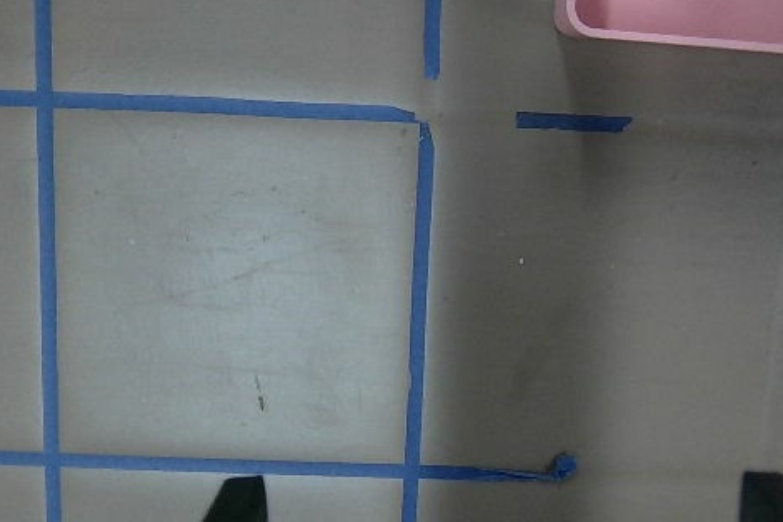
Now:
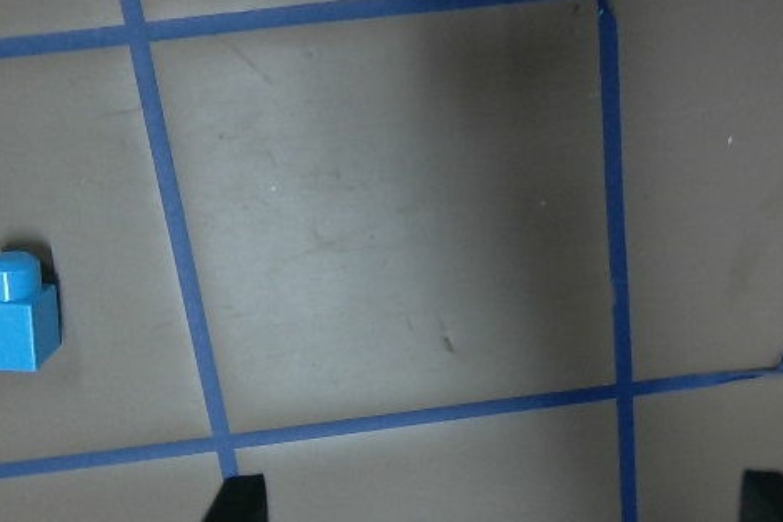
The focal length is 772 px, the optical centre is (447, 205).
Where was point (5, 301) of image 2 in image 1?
out of view
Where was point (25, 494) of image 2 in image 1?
out of view
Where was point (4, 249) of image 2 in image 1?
out of view
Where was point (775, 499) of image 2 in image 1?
on the gripper
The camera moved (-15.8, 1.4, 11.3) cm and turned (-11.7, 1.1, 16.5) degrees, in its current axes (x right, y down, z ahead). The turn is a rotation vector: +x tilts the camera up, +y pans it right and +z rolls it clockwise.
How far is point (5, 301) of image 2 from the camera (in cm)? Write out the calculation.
Same point in image 1: out of view, so can't triangulate
Estimated depth ~ 36.4 cm
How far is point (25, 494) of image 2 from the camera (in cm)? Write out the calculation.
Same point in image 1: out of view, so can't triangulate
Estimated depth ~ 42.2 cm
